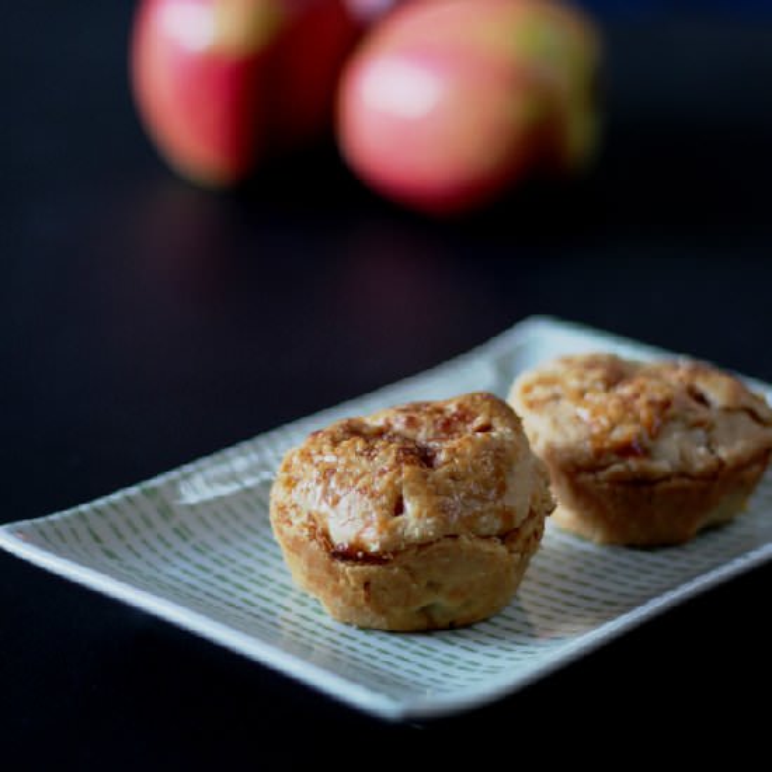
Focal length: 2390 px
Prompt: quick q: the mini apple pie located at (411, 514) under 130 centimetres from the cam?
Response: yes

